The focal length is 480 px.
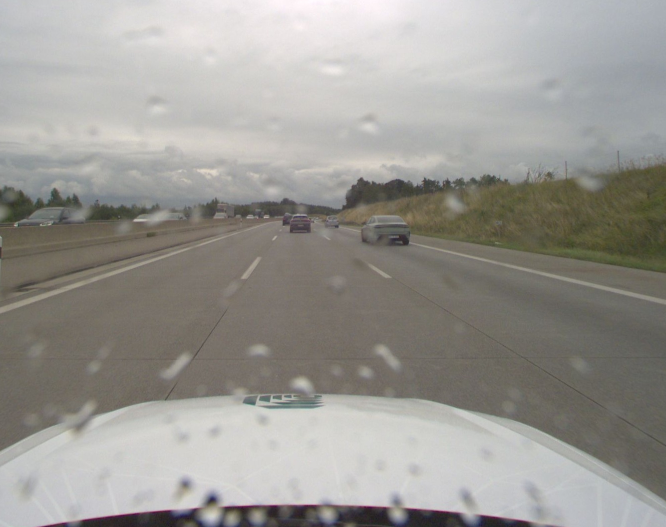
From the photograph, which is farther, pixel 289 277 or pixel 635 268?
pixel 635 268

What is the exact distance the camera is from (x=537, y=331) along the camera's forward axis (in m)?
6.61

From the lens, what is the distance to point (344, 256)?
17.6 m

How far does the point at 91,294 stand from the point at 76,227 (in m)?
10.5

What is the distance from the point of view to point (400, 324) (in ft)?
22.5

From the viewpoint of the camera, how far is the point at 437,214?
4902 centimetres

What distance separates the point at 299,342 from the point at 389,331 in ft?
4.23

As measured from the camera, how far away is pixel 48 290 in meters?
9.60

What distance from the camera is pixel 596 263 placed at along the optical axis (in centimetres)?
1504

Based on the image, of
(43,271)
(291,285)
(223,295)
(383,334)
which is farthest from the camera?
(43,271)

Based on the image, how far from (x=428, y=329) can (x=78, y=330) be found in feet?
15.2

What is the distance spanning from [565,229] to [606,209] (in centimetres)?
197

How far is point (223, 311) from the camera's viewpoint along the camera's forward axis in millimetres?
7666

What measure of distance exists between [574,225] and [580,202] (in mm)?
2087

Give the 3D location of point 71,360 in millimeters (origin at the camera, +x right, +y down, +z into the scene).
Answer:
(-2776, 1008, 4932)

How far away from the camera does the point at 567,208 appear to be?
27544 mm

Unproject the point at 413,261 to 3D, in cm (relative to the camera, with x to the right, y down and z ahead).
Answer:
(241, -12, 1569)

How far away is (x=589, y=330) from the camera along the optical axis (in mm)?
6698

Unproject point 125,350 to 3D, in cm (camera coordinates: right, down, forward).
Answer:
(-239, 97, 539)

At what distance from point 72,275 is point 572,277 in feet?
40.4

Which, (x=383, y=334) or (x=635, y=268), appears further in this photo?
(x=635, y=268)

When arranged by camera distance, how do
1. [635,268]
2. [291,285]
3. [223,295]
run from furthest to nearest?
[635,268]
[291,285]
[223,295]
